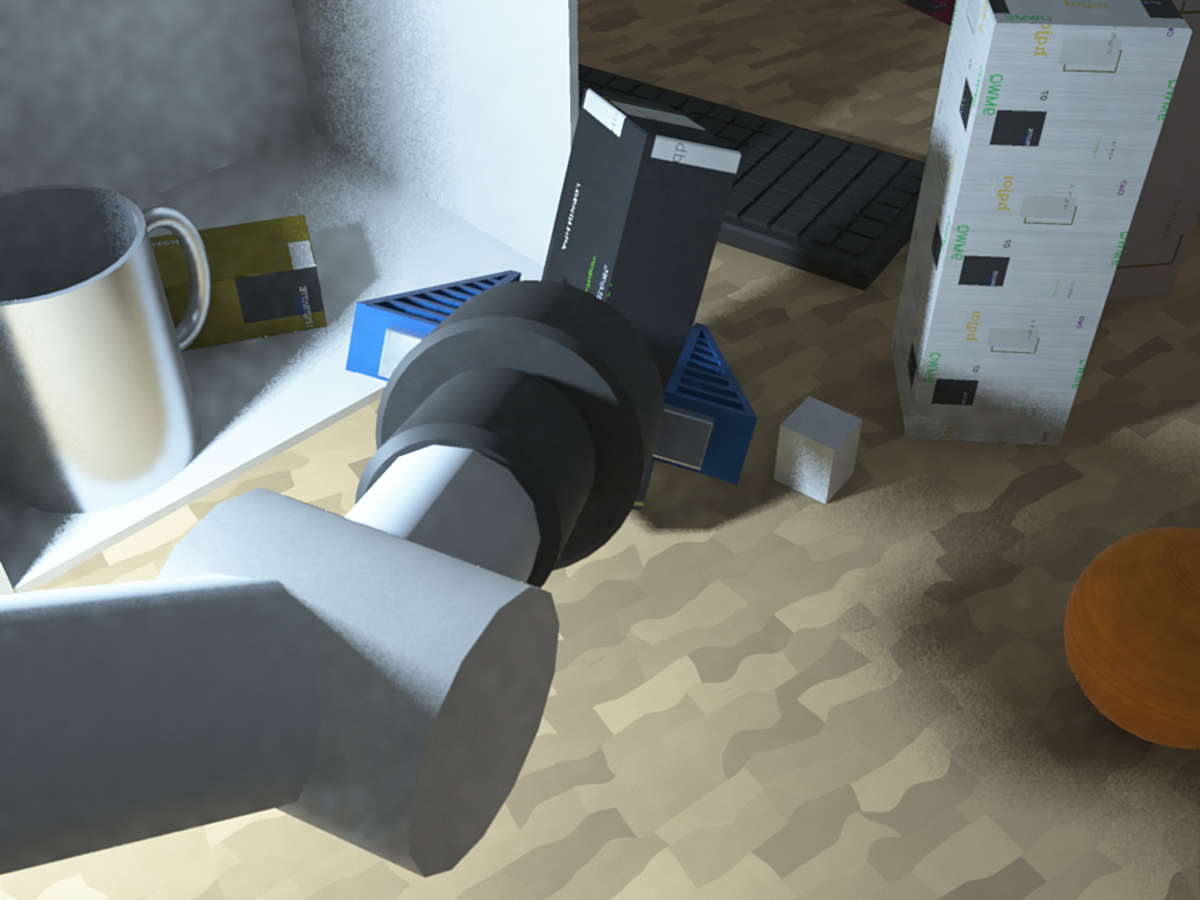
Straight-line distance, the surface at (1077,886) to the box located at (1027,208): 26.1 cm.
The mug located at (93,349) lies at roughly 50.9 cm from the camera.
From where the picture was taken, the block located at (817,449) is about 55.3 cm away.
